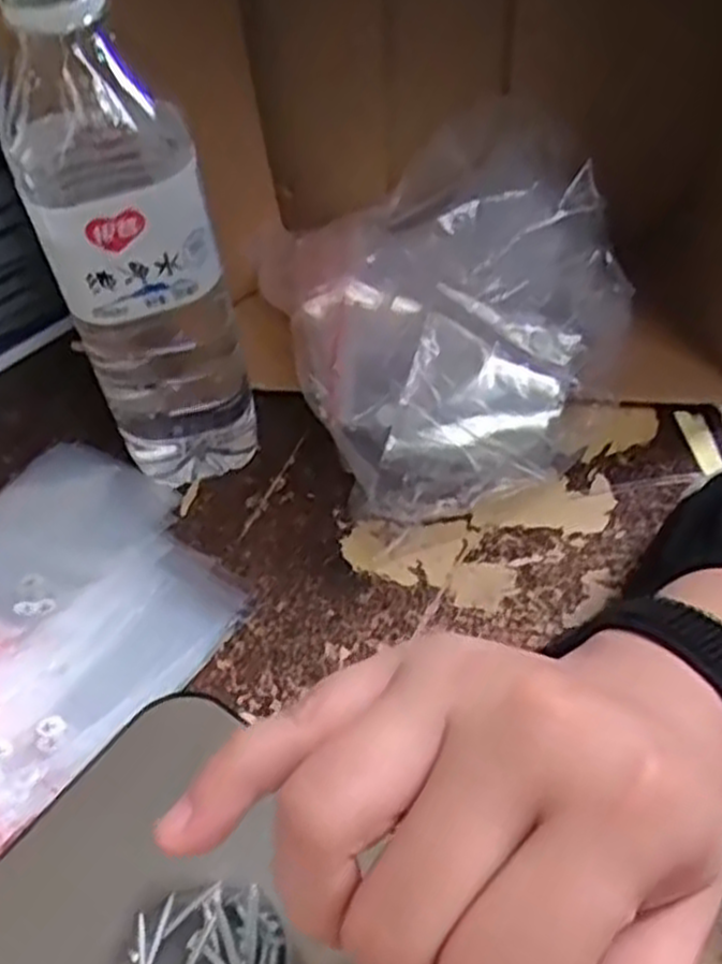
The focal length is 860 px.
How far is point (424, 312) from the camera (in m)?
0.381
